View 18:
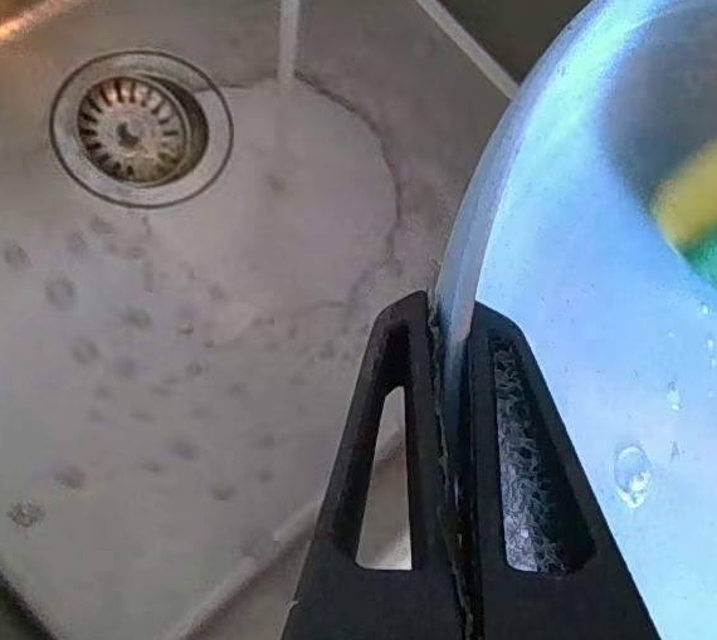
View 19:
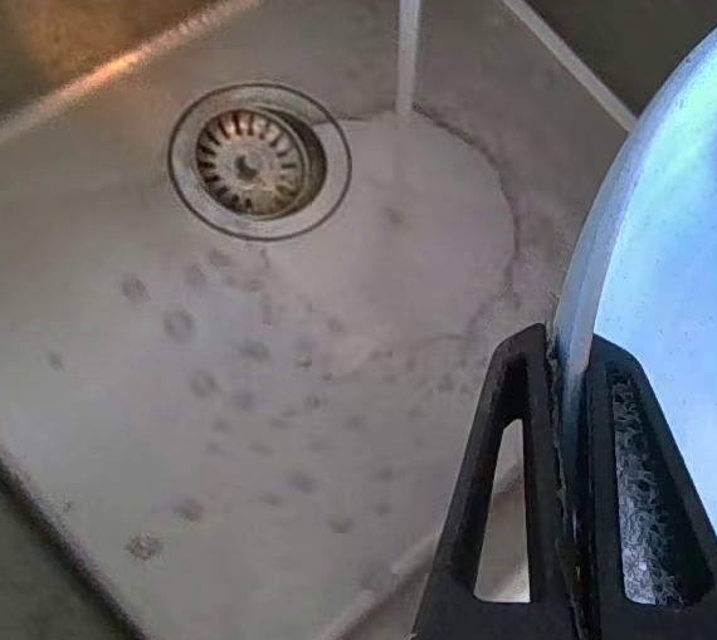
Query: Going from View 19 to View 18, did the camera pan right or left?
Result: Right
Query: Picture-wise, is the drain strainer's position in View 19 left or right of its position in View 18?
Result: Right
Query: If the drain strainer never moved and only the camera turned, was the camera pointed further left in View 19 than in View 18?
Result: Yes
